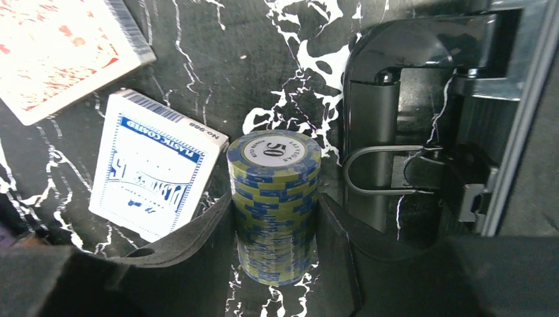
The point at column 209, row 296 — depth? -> 8.8 centimetres
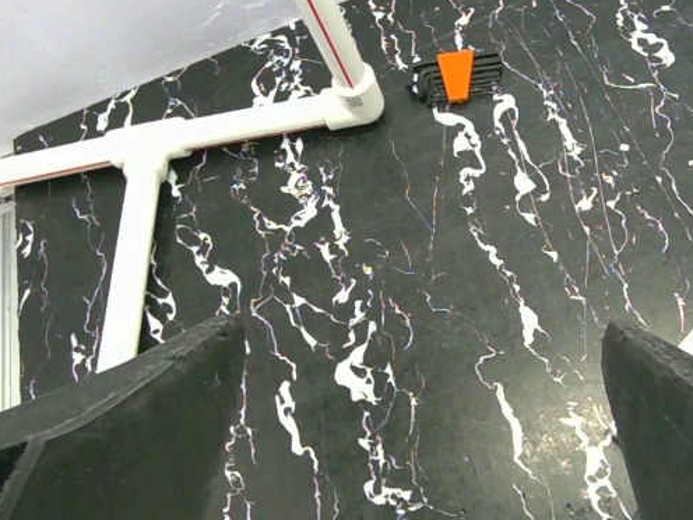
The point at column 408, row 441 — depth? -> 39.5 centimetres
